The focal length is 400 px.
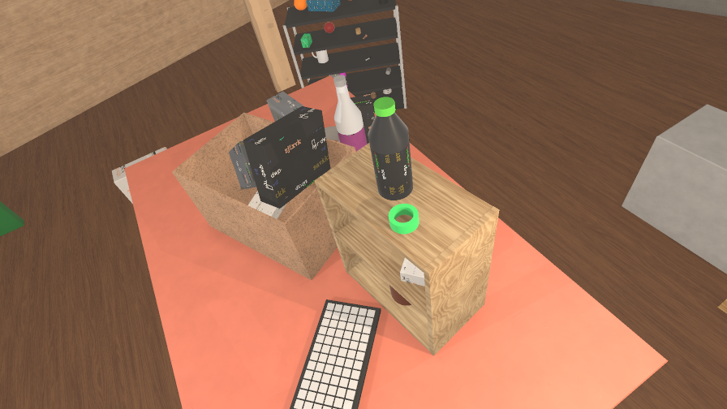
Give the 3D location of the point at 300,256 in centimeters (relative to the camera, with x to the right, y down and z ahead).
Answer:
(-14.2, 11.6, 89.2)

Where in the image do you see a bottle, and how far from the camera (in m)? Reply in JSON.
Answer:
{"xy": [390, 152], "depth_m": 0.592}

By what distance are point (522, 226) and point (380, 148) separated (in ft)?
5.41

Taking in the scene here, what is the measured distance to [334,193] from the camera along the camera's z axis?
70.5cm

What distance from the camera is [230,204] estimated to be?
905mm

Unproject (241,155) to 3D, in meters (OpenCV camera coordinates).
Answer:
(-0.280, -0.112, 0.905)

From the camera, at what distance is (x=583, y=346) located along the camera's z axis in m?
0.77

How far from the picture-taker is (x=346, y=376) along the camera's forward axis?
78.7cm

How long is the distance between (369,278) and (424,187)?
13.30 inches

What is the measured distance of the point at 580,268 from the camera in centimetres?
182.3

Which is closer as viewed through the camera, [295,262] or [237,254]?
[295,262]

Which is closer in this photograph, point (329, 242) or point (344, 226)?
point (344, 226)

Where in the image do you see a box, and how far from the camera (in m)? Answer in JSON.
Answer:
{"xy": [288, 155], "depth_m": 0.860}

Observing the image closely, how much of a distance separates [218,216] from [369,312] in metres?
0.47

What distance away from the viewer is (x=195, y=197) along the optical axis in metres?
1.02

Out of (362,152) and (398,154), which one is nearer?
(398,154)

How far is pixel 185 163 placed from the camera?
1.00 metres

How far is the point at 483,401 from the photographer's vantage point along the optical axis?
736 millimetres

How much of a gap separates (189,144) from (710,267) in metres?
2.23
